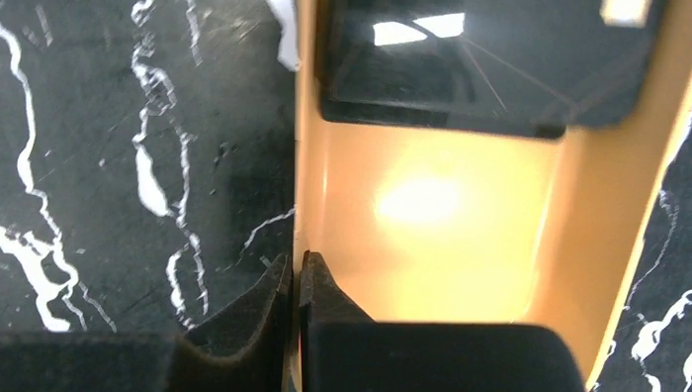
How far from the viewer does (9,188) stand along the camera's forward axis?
0.15 metres

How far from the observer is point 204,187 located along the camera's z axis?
15.6cm

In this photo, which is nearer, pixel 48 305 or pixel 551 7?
pixel 551 7

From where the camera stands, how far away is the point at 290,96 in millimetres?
149

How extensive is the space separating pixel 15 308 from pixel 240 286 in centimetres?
9.3

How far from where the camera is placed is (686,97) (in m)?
0.15

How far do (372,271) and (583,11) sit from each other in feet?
0.37

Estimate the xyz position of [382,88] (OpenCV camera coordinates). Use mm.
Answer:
(12, -35, 144)

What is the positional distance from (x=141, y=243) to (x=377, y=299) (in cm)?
9.7

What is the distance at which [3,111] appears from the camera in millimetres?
140

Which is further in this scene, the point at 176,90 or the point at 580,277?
the point at 580,277

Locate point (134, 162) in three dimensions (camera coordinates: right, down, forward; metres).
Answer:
(-0.076, -0.012, 0.151)

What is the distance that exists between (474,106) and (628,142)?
5.8 centimetres

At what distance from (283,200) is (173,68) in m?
0.06

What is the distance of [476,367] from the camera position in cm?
3.2

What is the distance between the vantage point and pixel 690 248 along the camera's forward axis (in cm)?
18.6

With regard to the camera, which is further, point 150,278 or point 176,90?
point 150,278

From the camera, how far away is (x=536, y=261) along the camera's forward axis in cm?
17.9

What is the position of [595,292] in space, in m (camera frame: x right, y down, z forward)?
(0.098, 0.038, 0.173)

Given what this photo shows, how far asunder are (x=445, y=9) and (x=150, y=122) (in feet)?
0.34

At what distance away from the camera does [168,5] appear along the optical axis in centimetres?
13.6
